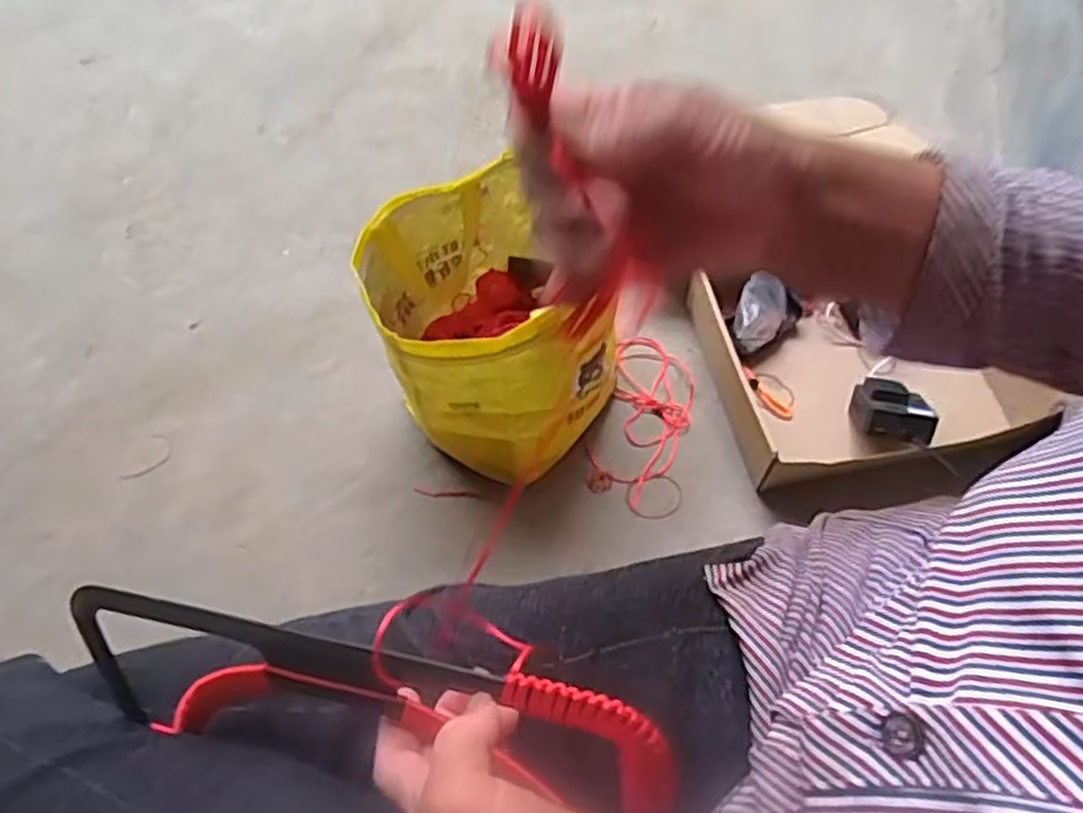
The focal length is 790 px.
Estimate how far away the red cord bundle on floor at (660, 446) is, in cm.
88.6
